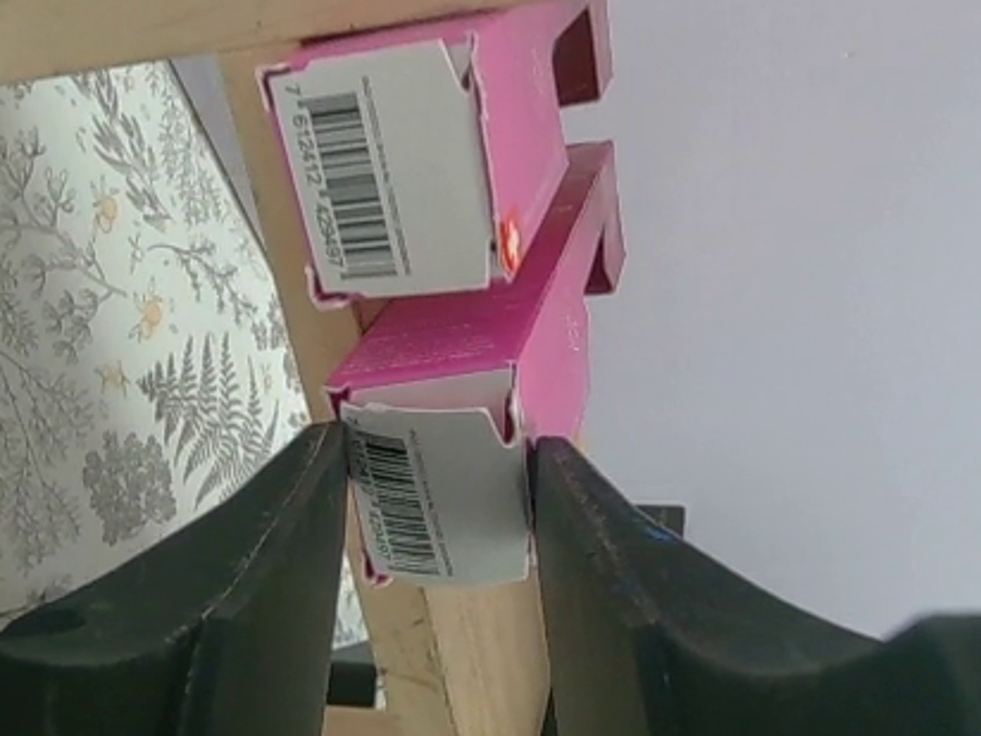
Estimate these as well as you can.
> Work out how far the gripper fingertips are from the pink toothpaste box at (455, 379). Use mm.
21mm
